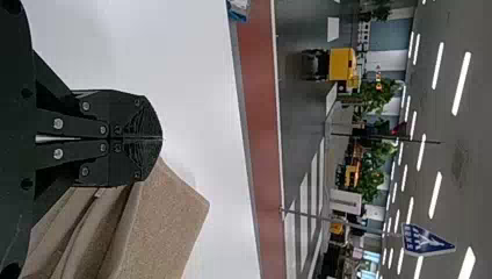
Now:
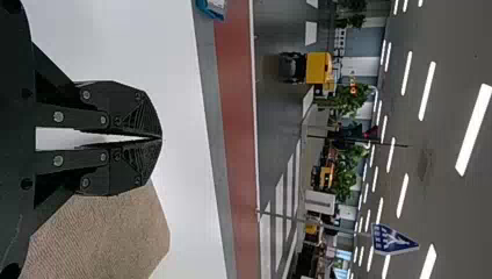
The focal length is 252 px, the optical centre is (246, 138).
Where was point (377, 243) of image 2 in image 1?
[408, 244]
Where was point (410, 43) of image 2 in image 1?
[441, 33]
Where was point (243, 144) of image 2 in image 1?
[266, 143]
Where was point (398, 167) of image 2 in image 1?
[430, 166]
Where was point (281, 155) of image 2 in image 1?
[304, 154]
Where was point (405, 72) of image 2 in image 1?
[436, 65]
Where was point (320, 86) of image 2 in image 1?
[344, 83]
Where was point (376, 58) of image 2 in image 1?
[404, 51]
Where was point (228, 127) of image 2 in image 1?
[252, 126]
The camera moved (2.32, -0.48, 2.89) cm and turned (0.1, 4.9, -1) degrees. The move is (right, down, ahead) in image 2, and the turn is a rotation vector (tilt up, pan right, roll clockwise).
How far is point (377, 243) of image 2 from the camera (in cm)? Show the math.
Same point in image 1: (408, 244)
Lens distortion: small
Corrected for the turn = (408, 244) rotated by (-0.1, -4.9, 1) degrees = (377, 242)
Shift in y = 242 − 243 = -1 px, too small to triangulate
Estimated depth ≈ 292.9 cm
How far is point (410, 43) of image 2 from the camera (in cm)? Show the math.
Same point in image 1: (441, 33)
Lens distortion: small
Corrected for the turn = (441, 33) rotated by (-0.1, -4.9, 1) degrees = (410, 43)
Shift in x = 410 − 410 = 0 px, too small to triangulate
Estimated depth ≈ 741.5 cm
